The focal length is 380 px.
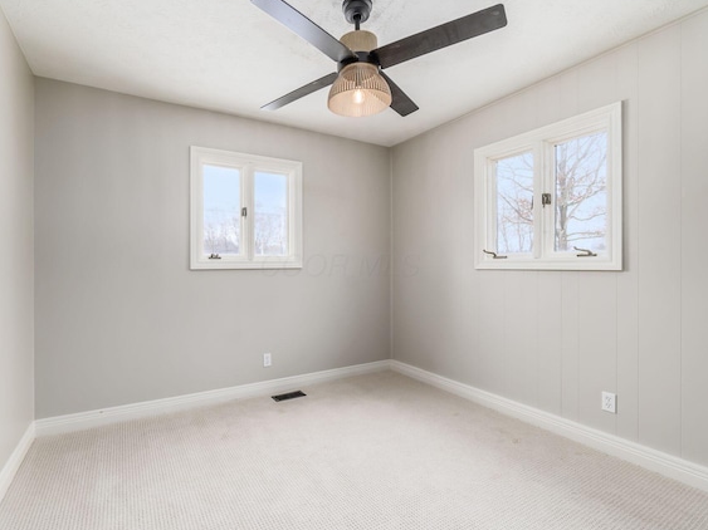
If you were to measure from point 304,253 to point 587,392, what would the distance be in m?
2.52

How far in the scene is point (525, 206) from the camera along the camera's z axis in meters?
3.03

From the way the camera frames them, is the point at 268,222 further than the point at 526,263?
Yes

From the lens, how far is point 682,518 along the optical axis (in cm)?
185

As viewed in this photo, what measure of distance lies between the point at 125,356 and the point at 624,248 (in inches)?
138

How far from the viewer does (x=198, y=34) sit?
2154 millimetres

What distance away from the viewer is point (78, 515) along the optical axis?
1740 millimetres

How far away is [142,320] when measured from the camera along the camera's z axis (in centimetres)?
291

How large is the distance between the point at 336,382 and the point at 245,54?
2.94 metres

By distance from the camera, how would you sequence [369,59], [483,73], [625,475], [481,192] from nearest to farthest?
[369,59]
[625,475]
[483,73]
[481,192]

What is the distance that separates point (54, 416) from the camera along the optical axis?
8.51 feet

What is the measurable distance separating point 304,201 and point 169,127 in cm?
133

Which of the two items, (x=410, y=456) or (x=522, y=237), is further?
(x=522, y=237)

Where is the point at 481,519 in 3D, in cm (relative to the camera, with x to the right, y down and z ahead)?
(59, 118, 179)

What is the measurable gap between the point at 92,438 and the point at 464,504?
7.90ft

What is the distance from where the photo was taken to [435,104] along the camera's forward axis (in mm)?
3193

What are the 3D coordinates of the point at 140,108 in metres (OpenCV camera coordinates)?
(-1.68, -1.23, 2.92)

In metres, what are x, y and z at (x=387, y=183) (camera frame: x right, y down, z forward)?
(0.38, -0.92, 4.33)

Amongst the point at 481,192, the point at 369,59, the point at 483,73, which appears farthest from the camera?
the point at 481,192

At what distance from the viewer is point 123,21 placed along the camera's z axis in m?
2.04

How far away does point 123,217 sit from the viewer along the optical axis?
9.33ft

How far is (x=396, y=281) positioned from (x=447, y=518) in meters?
2.66

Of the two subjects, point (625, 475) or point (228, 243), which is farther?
point (228, 243)
